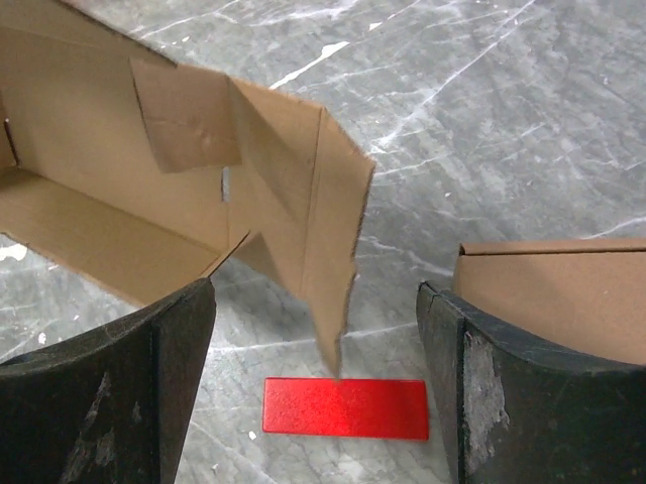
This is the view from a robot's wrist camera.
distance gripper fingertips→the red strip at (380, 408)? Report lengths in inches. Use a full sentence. The Euclidean distance from the gripper fingertips to the red strip is 3.6 inches.
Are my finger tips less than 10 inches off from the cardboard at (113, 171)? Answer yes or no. yes
